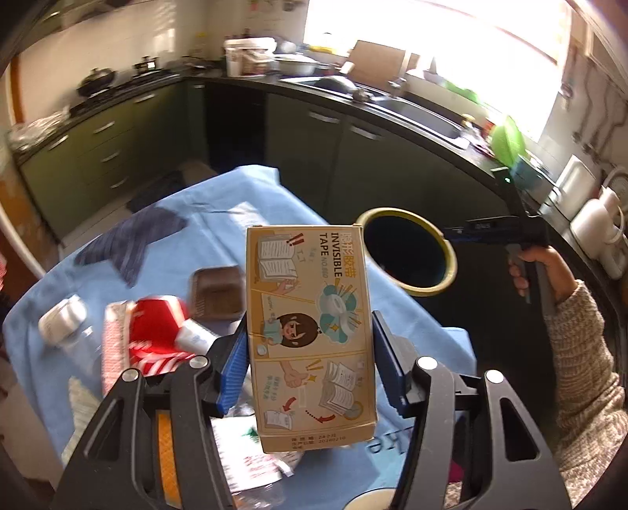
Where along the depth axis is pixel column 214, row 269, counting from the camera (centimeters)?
29 centimeters
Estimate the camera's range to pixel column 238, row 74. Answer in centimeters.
91 centimeters
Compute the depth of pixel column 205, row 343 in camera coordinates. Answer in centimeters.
19 centimeters
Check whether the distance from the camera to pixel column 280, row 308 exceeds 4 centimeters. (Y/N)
Y
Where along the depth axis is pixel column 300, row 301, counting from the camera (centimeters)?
10 centimeters
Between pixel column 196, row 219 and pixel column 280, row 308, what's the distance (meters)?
0.32 meters
